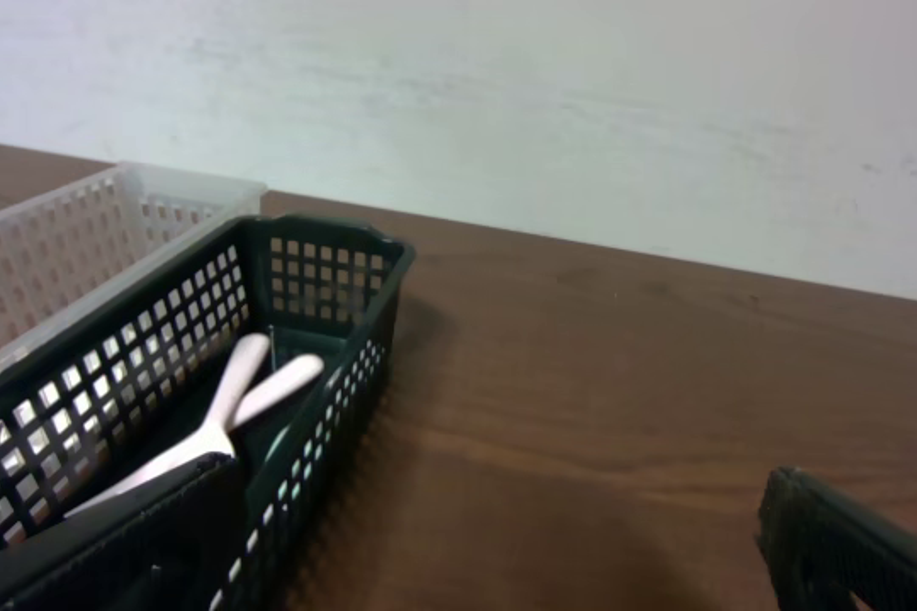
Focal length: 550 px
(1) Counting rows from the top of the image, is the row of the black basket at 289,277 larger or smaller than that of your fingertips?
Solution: smaller
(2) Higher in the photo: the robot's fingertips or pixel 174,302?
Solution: pixel 174,302
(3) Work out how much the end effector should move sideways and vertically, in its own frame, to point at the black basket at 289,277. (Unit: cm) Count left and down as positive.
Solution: +14.8, +7.3
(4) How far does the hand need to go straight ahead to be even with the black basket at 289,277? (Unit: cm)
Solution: 28.7
